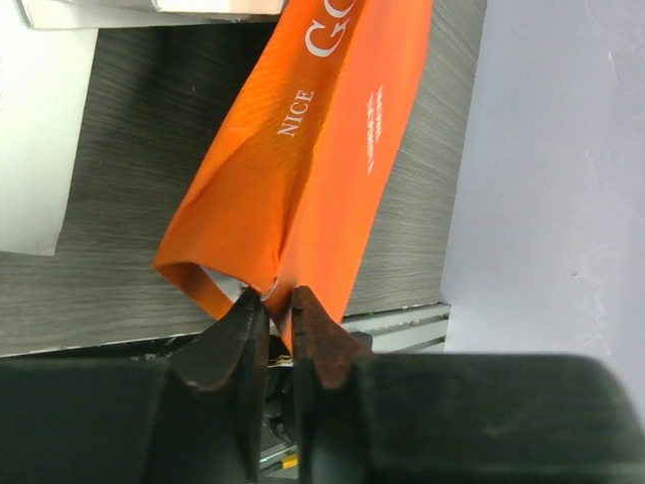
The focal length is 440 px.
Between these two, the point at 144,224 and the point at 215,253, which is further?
the point at 144,224

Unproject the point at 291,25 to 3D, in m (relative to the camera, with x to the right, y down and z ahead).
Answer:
(-0.011, -0.074, 0.149)

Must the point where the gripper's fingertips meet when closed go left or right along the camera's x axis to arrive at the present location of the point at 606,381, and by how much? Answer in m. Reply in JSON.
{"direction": "right", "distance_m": 0.038}

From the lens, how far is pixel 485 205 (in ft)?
1.79

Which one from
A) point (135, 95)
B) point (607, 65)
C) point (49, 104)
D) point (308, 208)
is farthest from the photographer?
point (607, 65)

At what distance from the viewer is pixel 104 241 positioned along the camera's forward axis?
195 mm

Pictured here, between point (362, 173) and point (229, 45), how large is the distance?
11.1 cm

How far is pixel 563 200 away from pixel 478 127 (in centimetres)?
12.9

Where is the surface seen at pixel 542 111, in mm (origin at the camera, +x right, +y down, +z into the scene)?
(250, -149, 519)

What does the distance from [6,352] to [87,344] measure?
0.03m

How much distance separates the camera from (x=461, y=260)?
1.843ft

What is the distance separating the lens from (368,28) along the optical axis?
0.17 metres

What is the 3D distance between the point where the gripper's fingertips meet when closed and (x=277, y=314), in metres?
0.01

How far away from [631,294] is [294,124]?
1.537 ft

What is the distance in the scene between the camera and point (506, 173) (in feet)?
1.76

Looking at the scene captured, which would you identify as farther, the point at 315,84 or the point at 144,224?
the point at 144,224

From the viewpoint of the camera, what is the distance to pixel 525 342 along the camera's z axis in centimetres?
52.2

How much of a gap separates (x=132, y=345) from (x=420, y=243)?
337 mm

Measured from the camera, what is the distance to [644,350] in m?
0.46

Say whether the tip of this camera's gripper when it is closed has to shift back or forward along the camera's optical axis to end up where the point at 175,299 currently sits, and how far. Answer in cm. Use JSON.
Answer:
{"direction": "forward", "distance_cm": 8.4}

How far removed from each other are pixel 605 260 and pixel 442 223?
6.61 inches

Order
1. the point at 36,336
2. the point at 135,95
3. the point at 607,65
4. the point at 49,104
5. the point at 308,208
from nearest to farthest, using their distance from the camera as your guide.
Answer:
the point at 49,104
the point at 308,208
the point at 36,336
the point at 135,95
the point at 607,65

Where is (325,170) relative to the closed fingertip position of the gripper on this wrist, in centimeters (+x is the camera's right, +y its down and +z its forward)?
(1.6, -4.3, 0.4)

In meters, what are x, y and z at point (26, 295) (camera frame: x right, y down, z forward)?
(-0.123, 0.022, 0.170)

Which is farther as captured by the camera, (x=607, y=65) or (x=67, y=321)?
(x=607, y=65)

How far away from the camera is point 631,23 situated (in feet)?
1.57

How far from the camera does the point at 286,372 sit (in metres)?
0.30
